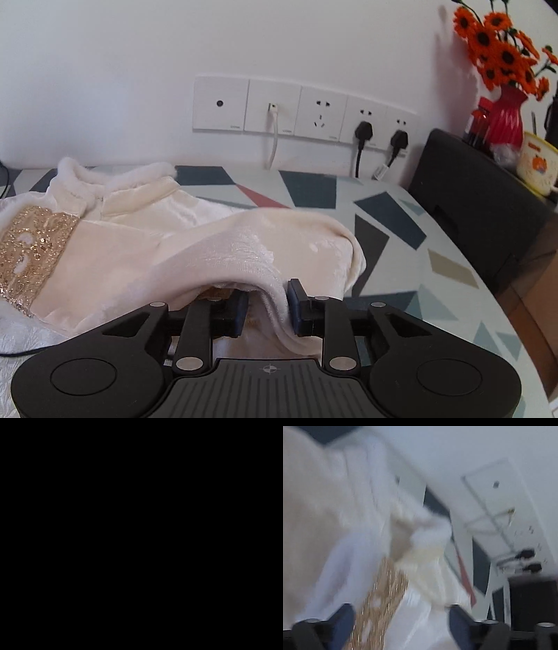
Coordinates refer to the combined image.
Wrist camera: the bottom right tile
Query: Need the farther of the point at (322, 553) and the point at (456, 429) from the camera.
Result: The point at (456, 429), it's more distant.
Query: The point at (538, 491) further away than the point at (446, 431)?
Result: yes
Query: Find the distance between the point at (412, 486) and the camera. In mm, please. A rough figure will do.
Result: Maybe 424 millimetres.
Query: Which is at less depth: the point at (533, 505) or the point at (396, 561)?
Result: The point at (396, 561).
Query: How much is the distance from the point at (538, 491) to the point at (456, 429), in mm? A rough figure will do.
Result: They're about 215 millimetres apart.
